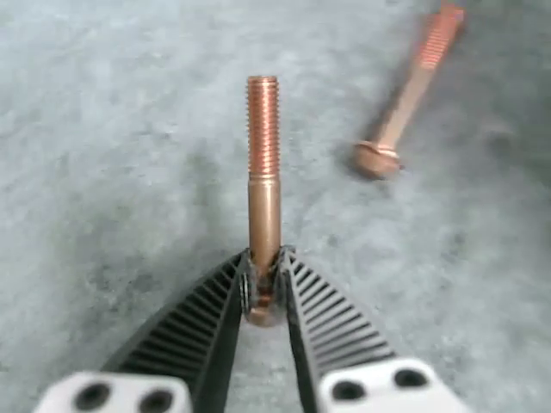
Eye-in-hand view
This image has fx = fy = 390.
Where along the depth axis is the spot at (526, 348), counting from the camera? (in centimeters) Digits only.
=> 14.2
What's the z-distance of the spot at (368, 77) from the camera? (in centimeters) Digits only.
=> 16.8
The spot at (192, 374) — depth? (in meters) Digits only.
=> 0.081
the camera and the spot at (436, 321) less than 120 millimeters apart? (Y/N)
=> N.
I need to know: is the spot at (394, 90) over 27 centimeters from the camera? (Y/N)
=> N.
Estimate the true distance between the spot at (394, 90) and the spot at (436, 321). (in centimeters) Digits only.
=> 9.5
